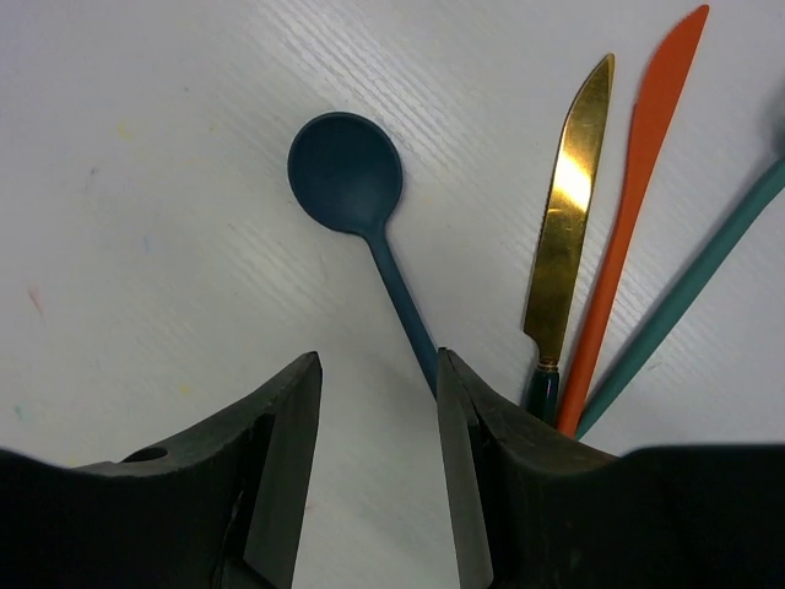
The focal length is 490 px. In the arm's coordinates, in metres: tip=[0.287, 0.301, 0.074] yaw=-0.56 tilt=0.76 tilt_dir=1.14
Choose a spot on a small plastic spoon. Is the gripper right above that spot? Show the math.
Small plastic spoon: pixel (346, 172)
Where the gripper would land: (396, 331)
Offset right in the image ≈ -0.016 m
Offset up in the image ≈ 0.062 m
Image right, in the arm's axes = (cos(yaw), sin(yaw)) = (cos(-0.56), sin(-0.56)) = (0.847, -0.531)
Image up, in the arm's axes = (-sin(yaw), cos(yaw)) = (0.531, 0.847)
Move = offset right · image right + offset up · image up = -0.016 · (0.847, -0.531) + 0.062 · (0.531, 0.847) = (0.019, 0.061) m
Goal = tip + move = (0.287, 0.301) + (0.019, 0.061) = (0.306, 0.362) m
Length of the move = √(0.019² + 0.061²) = 0.064 m
Lined up (within 0.02 m)? 0.064 ≥ 0.02, so no
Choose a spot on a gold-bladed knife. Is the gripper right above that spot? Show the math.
Gold-bladed knife: pixel (567, 209)
Where the gripper would land: (396, 331)
Offset right in the image ≈ 0.065 m
Offset up in the image ≈ 0.048 m
Image right, in the arm's axes = (cos(yaw), sin(yaw)) = (cos(-0.56), sin(-0.56)) = (0.847, -0.531)
Image up, in the arm's axes = (-sin(yaw), cos(yaw)) = (0.531, 0.847)
Move = offset right · image right + offset up · image up = 0.065 · (0.847, -0.531) + 0.048 · (0.531, 0.847) = (0.081, 0.006) m
Goal = tip + move = (0.287, 0.301) + (0.081, 0.006) = (0.368, 0.307) m
Length of the move = √(0.081² + 0.006²) = 0.081 m
Lined up (within 0.02 m)? 0.081 ≥ 0.02, so no
